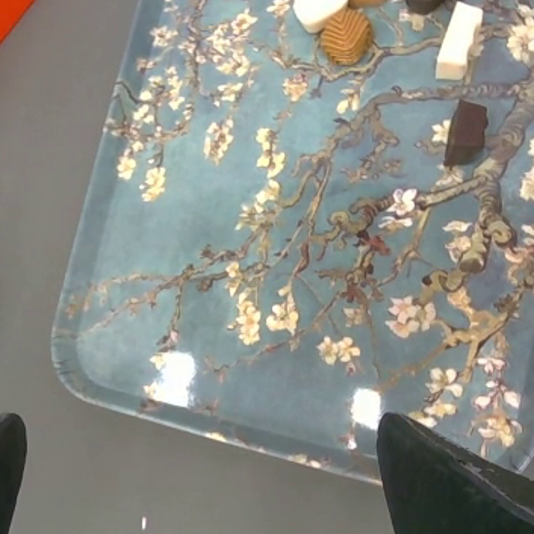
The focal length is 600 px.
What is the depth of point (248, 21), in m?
0.406
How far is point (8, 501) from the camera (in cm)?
13.6
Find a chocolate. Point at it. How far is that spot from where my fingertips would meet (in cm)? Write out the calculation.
Where the fingertips would meet: at (199, 426), depth ≈ 14.9 cm
Chocolate: at (468, 124), depth ≈ 31.4 cm
Forward = object depth − fingertip depth = 31.4 − 14.9 = 16.5 cm
Right of the fingertips ≈ 13.9 cm
Down from the fingertips ≈ -13.8 cm
Distance = √(forward² + right² + down²) = √(16.5² + 13.9² + (-13.8)²) = 25.6 cm
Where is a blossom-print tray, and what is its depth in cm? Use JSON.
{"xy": [286, 276], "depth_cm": 36.5}
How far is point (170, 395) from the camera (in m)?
0.387
